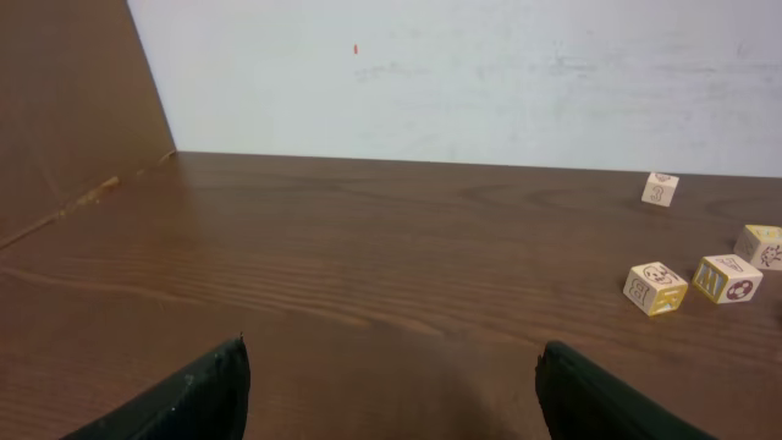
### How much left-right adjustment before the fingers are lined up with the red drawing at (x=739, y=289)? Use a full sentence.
Seen from the wrist camera, the red drawing at (x=739, y=289) is offset from the fingertips by 28.8 cm right.

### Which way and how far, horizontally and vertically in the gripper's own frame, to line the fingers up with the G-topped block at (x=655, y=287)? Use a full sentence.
The sideways and vertical offset from the gripper's axis to the G-topped block at (x=655, y=287) is 20.9 cm right and 11.4 cm down.

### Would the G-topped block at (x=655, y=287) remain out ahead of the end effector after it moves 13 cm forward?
yes

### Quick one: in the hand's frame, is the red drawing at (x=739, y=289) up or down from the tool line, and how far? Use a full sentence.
The up/down move of the end effector in its own frame that lines it up with the red drawing at (x=739, y=289) is 12.2 cm down.

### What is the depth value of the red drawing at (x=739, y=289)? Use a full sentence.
The red drawing at (x=739, y=289) lies at roughly 32.6 cm from the camera.

